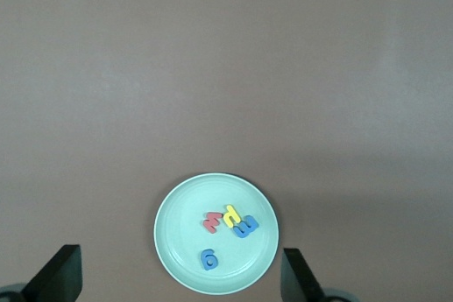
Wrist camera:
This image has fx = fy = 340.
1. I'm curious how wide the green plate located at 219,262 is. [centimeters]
20 centimeters
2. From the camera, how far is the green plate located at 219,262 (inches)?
22 inches
